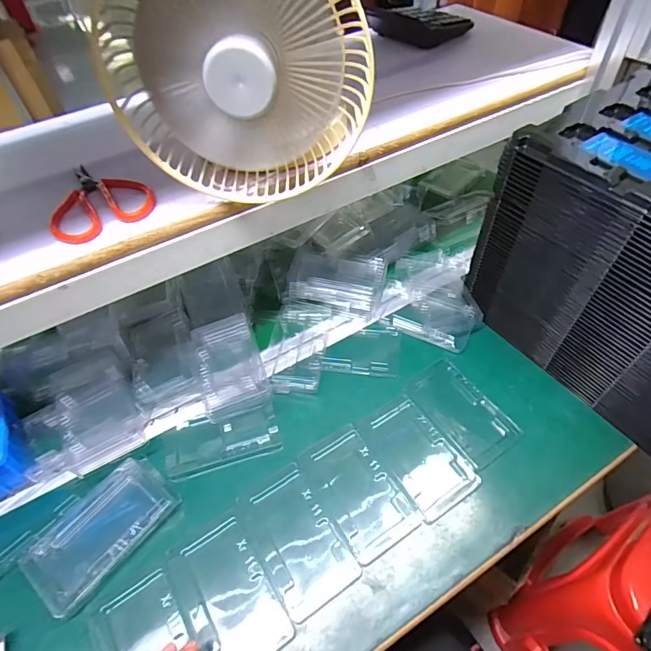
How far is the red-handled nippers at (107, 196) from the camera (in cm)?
40.8
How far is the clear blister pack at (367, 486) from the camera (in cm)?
44.3
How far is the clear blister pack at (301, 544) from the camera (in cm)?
41.8
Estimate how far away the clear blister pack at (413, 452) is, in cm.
46.3
